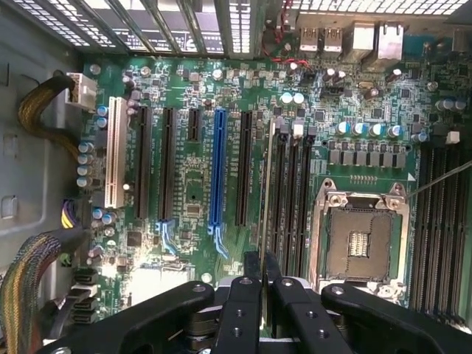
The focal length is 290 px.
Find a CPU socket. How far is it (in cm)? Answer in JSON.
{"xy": [361, 237], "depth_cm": 23.0}
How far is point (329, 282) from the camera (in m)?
0.230
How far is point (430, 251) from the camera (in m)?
0.226
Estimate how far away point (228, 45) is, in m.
0.205
